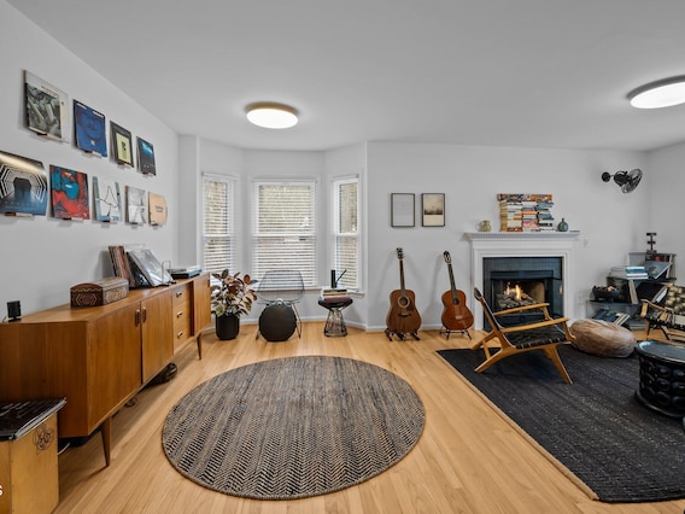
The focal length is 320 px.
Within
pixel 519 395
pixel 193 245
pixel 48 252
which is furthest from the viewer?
pixel 193 245

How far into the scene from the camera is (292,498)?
1551 millimetres

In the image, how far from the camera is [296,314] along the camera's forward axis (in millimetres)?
4342

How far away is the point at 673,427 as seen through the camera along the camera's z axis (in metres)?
2.05

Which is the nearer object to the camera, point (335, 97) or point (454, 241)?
point (335, 97)

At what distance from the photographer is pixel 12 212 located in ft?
5.82

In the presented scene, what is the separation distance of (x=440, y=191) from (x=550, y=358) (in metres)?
2.46

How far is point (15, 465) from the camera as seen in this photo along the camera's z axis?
1282mm

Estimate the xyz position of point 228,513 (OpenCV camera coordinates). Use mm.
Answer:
(-531, 1197, 1489)

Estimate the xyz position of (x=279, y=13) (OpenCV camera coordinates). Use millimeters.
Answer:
(-367, -1420, 1853)

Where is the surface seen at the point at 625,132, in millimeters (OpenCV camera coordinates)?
(3507, -1549, 3845)

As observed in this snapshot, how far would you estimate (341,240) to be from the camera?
15.7 ft

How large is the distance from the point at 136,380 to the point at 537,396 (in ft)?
9.71

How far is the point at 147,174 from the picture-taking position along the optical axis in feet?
10.9

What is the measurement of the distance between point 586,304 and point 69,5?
629cm

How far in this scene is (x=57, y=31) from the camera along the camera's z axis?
2040 mm

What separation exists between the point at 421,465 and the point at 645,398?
195 centimetres

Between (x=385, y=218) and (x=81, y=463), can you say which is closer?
(x=81, y=463)

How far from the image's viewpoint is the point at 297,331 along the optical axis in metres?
4.43

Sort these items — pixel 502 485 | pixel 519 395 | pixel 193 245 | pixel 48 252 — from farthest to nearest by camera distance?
pixel 193 245, pixel 519 395, pixel 48 252, pixel 502 485

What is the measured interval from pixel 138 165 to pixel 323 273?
2.71 m

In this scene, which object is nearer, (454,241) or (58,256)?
(58,256)

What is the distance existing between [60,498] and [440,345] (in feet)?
11.2
